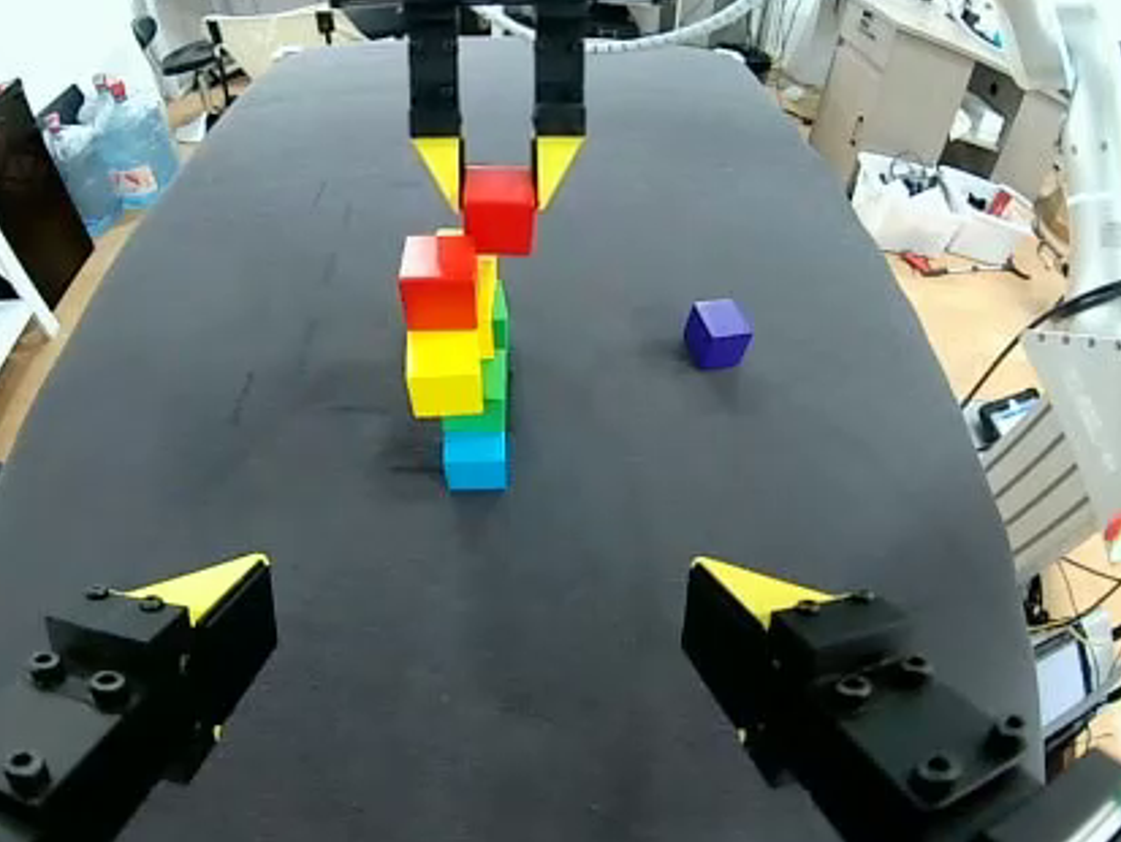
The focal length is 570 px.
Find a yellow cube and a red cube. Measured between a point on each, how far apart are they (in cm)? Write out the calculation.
Yellow cube: at (441, 370), depth ~ 23.1 cm
Red cube: at (495, 188), depth ~ 24.0 cm
Offset in the image plane ~ 8.2 cm
Depth offset = 24.0 - 23.1 = 0.9 cm
Straight-line distance = sqrt(offset in the image plane**2 + depth offset**2) = sqrt(8.2**2 + 0.9**2) = 8.2 cm
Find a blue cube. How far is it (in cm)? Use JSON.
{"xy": [479, 465], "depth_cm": 27.6}
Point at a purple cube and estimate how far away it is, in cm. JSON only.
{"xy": [717, 332], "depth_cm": 31.7}
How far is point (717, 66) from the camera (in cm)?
67.7
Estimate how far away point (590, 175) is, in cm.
48.1
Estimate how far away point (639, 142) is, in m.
0.521
